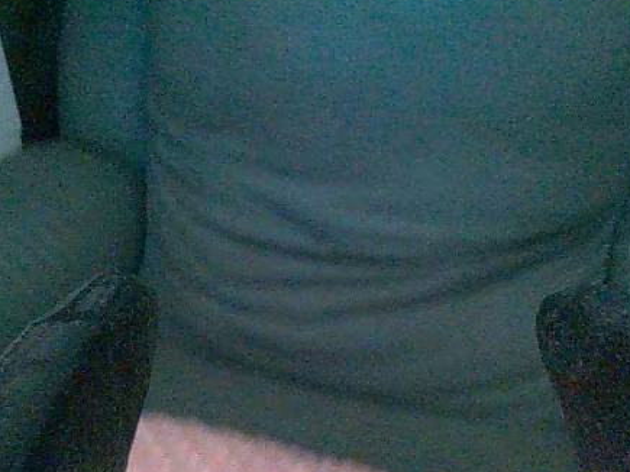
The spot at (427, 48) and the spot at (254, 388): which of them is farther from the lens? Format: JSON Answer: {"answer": "spot at (254, 388)"}
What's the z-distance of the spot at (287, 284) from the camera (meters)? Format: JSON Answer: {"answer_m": 0.586}
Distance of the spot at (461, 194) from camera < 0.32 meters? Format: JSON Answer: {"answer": false}
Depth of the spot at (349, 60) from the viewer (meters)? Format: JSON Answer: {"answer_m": 0.520}
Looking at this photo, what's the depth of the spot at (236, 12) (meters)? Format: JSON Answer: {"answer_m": 0.547}
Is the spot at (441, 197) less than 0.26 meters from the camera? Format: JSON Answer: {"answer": false}
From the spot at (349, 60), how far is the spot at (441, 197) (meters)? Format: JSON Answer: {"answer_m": 0.145}
